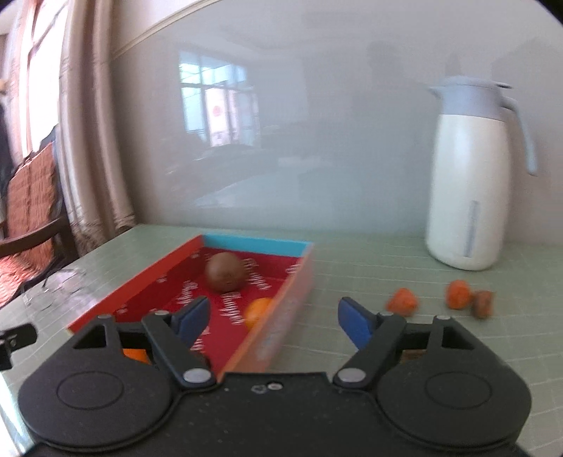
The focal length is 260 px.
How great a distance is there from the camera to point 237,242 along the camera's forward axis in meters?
0.345

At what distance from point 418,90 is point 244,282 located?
40.2cm

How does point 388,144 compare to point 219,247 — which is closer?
point 219,247

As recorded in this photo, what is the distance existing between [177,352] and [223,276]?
241 mm

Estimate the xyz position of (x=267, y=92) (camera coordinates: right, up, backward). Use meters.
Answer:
(-0.017, 0.275, -0.435)

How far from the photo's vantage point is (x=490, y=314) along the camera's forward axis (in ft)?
0.664

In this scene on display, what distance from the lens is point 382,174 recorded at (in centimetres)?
41.4

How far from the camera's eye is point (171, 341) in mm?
71

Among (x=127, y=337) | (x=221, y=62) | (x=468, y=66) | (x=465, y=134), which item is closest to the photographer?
(x=127, y=337)

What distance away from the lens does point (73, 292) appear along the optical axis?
13.19 inches

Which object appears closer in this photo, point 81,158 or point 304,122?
point 304,122

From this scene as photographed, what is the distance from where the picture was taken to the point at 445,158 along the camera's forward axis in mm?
279

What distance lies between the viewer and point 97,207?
0.607m

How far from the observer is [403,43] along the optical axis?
305 millimetres

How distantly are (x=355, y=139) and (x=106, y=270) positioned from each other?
50.0 centimetres

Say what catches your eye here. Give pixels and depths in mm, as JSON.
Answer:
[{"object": "white thermos jug", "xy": [468, 189], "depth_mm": 261}, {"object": "kiwi", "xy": [225, 276], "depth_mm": 304}]

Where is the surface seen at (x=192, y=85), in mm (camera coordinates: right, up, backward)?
(-185, 339, -483)

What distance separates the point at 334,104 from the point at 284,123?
98mm
